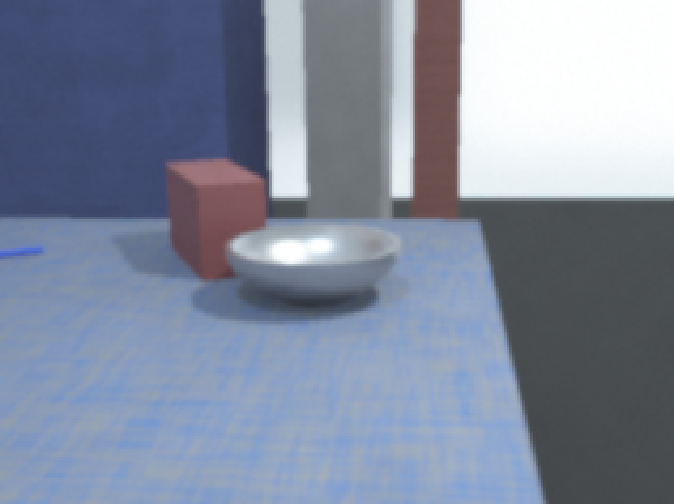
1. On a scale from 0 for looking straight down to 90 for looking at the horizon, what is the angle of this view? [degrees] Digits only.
76
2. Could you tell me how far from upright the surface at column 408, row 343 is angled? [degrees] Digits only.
90
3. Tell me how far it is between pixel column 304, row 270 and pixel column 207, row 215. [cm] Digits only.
9.8
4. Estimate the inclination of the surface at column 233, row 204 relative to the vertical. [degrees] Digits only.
0
